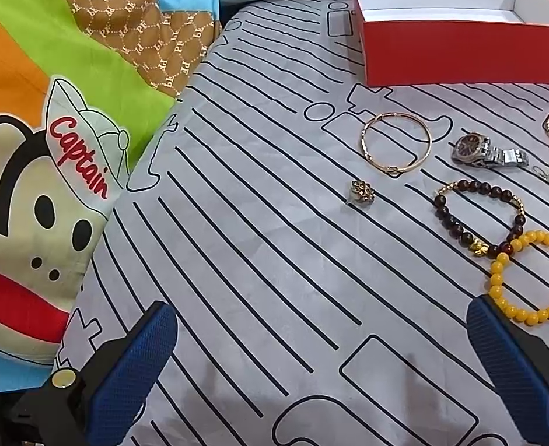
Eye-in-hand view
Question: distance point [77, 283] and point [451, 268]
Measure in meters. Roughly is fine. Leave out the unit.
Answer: 0.27

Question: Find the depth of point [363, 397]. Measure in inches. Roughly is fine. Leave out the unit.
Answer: 7

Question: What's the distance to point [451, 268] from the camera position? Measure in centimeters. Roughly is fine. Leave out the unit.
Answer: 19

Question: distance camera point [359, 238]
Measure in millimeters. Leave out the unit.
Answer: 218

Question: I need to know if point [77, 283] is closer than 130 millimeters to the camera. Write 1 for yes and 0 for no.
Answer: 0

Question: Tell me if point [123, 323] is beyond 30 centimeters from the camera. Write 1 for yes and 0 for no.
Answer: 0

